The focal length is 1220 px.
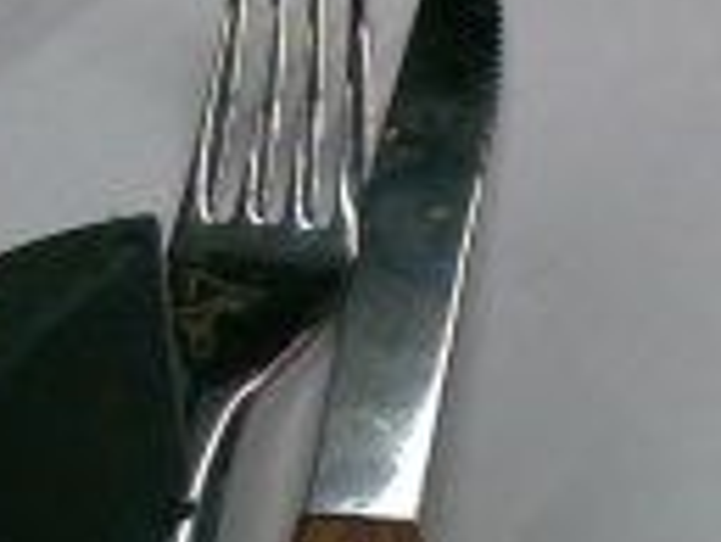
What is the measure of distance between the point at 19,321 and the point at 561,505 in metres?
0.081

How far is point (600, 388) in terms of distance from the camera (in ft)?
0.486

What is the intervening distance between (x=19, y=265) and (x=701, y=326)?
0.307 ft

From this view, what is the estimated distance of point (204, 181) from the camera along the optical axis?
16.9 centimetres

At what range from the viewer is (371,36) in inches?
7.29

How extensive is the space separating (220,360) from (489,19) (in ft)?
0.219

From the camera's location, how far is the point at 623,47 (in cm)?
18.0

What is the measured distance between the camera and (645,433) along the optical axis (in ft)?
0.473

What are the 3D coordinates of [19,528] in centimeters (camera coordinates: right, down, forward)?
(-1.8, 1.4, 7.4)

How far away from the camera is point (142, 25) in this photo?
0.630 feet

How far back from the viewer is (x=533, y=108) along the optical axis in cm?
17.5

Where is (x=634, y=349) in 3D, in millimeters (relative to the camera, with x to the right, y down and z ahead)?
(34, 10, 151)

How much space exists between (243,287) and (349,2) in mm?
52

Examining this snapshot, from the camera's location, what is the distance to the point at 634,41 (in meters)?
0.181

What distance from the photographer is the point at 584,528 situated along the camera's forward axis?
0.138m

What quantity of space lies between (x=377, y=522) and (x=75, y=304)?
65mm

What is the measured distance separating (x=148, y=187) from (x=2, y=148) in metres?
0.021

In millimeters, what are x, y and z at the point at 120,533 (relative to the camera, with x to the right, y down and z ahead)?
(-14, 16, 84)

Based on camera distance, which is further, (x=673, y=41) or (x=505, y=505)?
(x=673, y=41)

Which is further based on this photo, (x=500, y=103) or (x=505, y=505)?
(x=500, y=103)

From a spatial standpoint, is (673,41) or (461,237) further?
(673,41)
